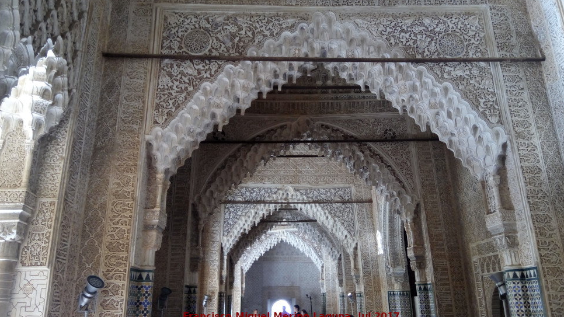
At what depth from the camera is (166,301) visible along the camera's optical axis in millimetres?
6146

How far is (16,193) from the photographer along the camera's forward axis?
381cm

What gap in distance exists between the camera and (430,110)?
17.8 ft

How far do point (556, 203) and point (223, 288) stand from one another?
8480 mm

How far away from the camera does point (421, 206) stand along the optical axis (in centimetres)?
763

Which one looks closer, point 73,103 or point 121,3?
point 73,103

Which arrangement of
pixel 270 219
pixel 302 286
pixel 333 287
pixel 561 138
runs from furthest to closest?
1. pixel 302 286
2. pixel 333 287
3. pixel 270 219
4. pixel 561 138

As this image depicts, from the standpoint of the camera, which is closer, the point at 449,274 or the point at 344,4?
the point at 344,4

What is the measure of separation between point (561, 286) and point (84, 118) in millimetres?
5041

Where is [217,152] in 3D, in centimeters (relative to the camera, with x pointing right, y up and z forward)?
(-117, 12, 807)

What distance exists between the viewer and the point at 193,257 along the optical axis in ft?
25.3

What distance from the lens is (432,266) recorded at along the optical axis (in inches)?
285

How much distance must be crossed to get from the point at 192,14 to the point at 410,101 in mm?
2868

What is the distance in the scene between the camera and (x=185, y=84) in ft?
16.5

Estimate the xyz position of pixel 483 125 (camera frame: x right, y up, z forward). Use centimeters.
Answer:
(226, 37, 502)

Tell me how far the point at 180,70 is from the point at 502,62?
148 inches

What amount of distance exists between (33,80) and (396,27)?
13.0 ft

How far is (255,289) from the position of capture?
21.5 m

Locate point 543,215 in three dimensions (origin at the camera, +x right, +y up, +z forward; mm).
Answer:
(2680, -587, 4599)

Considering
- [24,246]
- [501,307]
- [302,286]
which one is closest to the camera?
[24,246]

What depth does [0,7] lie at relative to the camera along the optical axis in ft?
9.44

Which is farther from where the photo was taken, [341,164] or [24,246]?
[341,164]

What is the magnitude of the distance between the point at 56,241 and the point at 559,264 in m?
4.78
